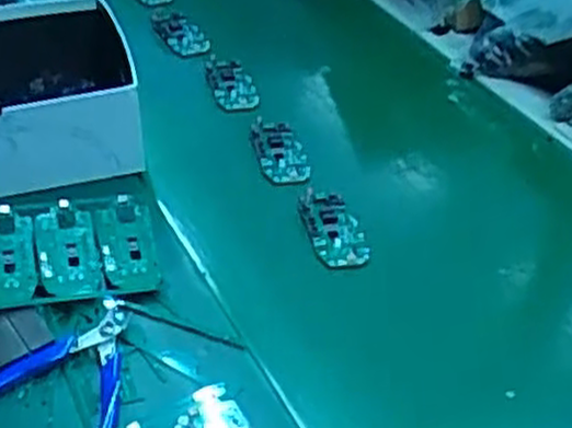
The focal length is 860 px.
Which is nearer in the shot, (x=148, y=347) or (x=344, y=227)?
(x=148, y=347)

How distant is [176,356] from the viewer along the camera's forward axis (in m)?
0.587

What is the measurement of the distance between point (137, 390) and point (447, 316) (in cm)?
50.7

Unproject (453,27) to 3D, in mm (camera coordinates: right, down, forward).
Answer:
(198, -221, 1054)

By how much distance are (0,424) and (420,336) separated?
0.550m

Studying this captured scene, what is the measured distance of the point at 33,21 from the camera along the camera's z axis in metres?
0.798

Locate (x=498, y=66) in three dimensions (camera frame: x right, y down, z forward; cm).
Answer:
(23.8, -16.6, 99.8)

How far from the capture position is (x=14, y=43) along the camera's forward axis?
793mm

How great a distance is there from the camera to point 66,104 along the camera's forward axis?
2.225ft

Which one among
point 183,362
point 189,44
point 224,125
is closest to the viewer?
point 183,362

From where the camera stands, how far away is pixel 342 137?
1143 millimetres

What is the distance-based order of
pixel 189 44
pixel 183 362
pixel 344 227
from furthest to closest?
pixel 189 44
pixel 344 227
pixel 183 362

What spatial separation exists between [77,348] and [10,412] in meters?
0.063

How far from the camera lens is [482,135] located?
102.9 centimetres

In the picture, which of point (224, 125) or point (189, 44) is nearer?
point (224, 125)

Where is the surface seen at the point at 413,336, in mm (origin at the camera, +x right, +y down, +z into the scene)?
(142, 137, 966)

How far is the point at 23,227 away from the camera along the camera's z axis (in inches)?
25.04

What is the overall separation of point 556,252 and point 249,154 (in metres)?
0.354

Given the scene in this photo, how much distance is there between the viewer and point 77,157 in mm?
713

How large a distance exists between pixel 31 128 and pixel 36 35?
16.1 cm

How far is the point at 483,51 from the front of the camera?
3.243 ft

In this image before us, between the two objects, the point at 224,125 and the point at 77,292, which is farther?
the point at 224,125

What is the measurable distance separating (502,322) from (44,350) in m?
0.575
